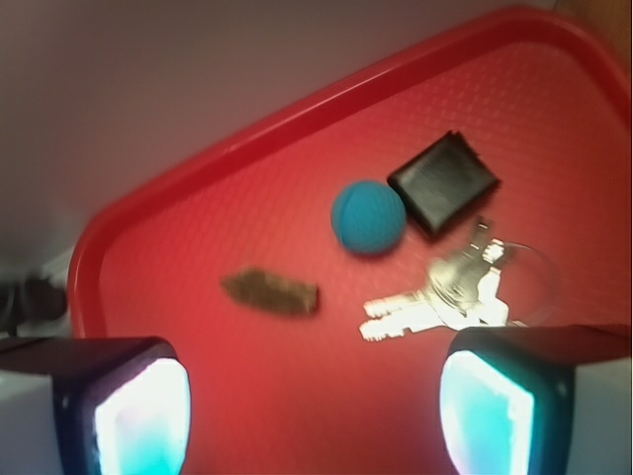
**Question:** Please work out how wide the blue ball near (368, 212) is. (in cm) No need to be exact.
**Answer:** 4

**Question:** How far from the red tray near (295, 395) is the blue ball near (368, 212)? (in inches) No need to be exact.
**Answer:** 5

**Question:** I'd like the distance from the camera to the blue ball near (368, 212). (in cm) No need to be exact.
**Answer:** 17

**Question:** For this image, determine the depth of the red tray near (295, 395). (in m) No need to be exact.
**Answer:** 0.19

